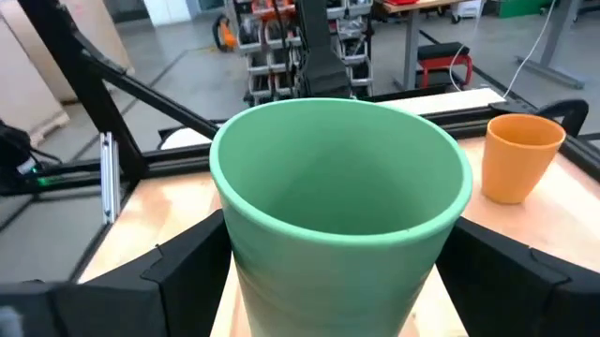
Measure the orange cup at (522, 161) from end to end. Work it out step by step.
True size ~ 11.3 cm
Edge pixels: (517, 202), (528, 115)
Size in pixels = sqrt((528 - 517)**2 + (202 - 115)**2) = 88 px
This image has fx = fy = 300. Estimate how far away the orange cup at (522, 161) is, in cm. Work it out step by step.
Distance = focal length * true size / size in pixels = 300 * 11.3 / 88 = 38.5 cm
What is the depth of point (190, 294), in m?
0.072
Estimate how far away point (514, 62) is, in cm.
272.5
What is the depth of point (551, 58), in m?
2.445
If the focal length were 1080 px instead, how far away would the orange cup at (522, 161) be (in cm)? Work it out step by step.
Distance = focal length * true size / size in pixels = 1080 * 11.3 / 88 = 138.7 cm
